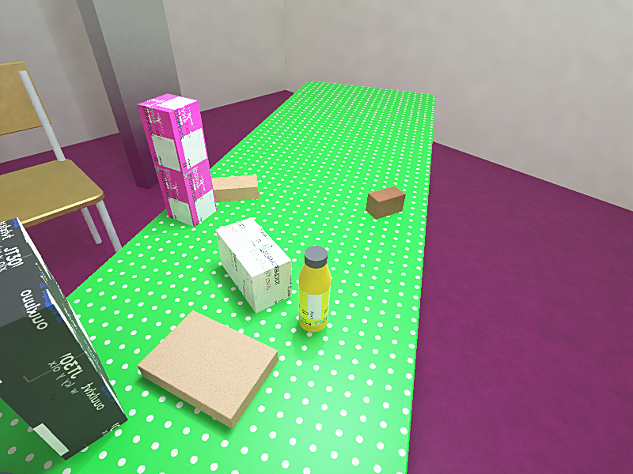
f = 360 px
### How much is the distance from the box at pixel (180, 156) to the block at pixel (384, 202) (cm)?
39.8

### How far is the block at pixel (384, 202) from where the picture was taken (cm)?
73.2

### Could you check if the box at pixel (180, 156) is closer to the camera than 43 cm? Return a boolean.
false

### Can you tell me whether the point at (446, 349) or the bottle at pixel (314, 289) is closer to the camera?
bottle at pixel (314, 289)

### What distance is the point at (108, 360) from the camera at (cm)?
47.8

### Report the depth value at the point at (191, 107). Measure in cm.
60.8

